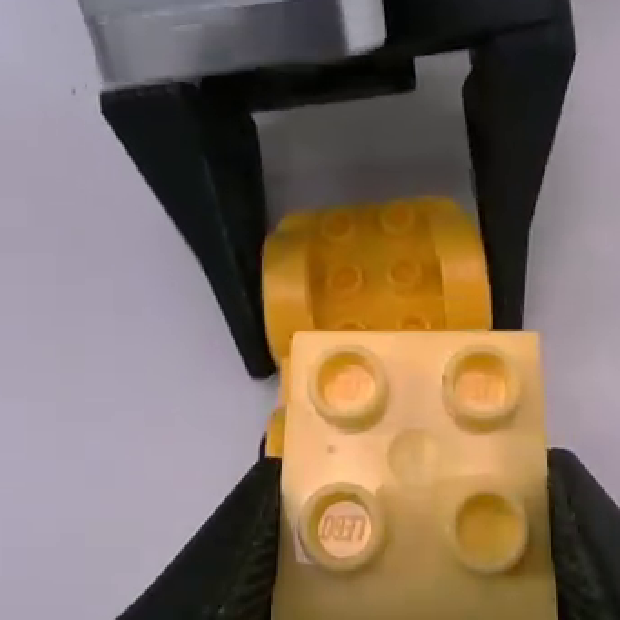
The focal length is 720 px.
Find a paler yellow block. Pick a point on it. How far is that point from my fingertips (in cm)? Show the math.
Where the fingertips would meet: at (412, 497), depth ≈ 9.5 cm
Paler yellow block: at (415, 528), depth ≈ 8.1 cm
Ahead = object depth − fingertip depth = 8.1 − 9.5 = -1.4 cm
Right of the fingertips ≈ 0.0 cm
Down from the fingertips ≈ -0.2 cm
Total distance = √(ahead² + right² + down²) = √((-1.4)² + 0.0² + (-0.2)²) = 1.4 cm
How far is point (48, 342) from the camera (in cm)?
20.1
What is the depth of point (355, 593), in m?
0.079
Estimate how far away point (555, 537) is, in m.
0.079
